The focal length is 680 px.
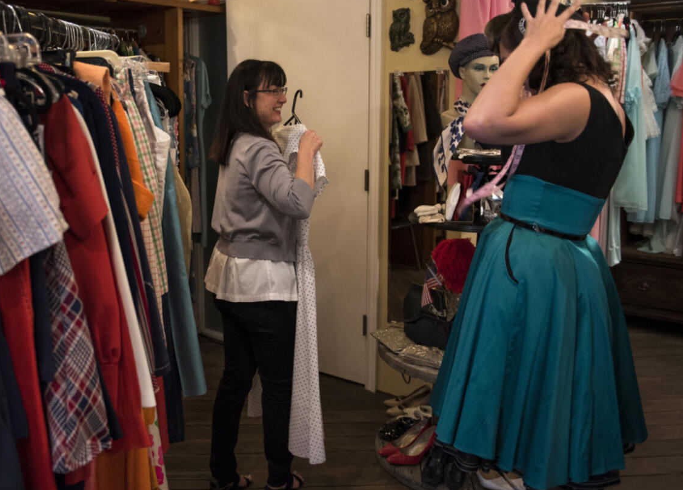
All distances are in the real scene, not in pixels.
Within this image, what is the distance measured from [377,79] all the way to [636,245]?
231 cm

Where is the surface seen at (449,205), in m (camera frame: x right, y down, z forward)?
(0.38, -0.14, 2.41)

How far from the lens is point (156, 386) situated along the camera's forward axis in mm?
1492

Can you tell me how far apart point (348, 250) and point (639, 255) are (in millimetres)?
2042

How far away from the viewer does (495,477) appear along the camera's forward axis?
2.40 m

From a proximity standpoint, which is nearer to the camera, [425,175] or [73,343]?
[73,343]

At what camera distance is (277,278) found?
2135mm

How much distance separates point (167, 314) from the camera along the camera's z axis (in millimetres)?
1663

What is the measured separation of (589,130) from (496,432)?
0.71m

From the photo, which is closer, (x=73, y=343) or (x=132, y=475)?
(x=73, y=343)

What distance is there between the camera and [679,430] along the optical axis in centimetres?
292

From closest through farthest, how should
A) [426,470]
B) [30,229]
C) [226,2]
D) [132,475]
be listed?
[30,229] < [132,475] < [426,470] < [226,2]

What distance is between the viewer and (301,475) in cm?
251

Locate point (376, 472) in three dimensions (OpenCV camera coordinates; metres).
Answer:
(0.13, 0.85, 2.55)

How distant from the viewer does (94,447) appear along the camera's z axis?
3.70 feet

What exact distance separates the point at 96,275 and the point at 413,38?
2.14m

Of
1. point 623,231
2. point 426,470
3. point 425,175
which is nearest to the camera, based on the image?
point 426,470

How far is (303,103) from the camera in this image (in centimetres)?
330

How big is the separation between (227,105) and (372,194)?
1141 mm

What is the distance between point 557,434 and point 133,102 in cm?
124

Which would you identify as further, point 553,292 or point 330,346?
point 330,346

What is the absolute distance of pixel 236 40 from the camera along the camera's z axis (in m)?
3.53

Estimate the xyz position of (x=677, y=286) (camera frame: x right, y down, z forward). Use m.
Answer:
(2.01, 0.25, 4.09)
